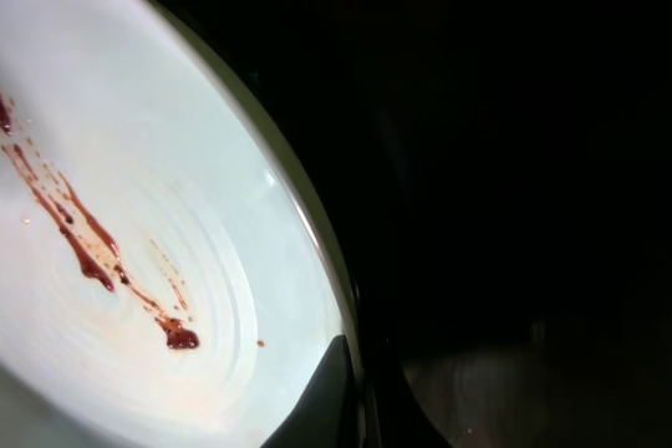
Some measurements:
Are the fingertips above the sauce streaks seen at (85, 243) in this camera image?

No.

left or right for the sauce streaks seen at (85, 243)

From what I can see, left.

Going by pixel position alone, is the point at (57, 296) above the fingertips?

Yes.

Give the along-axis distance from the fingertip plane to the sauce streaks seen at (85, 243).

About 29 millimetres, forward only.

